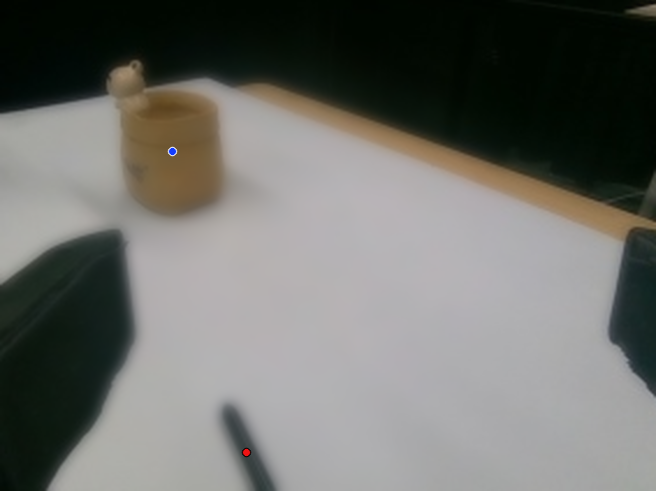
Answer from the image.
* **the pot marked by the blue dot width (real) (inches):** 3
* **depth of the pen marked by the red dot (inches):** 8
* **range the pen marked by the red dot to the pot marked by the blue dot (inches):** 9
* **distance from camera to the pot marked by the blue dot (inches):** 14
